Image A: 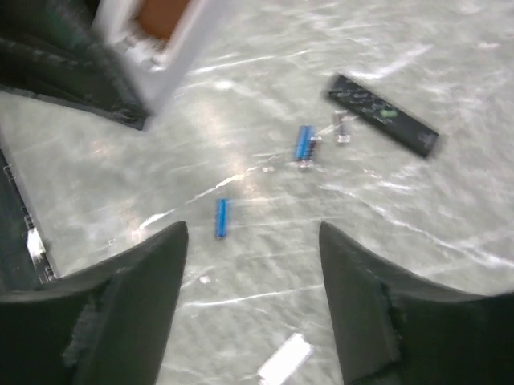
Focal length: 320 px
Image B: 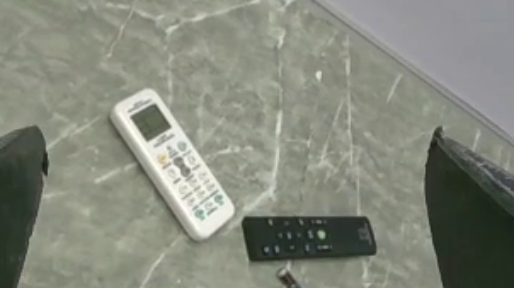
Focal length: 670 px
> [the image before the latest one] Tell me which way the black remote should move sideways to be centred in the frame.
left
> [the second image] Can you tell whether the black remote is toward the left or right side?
right
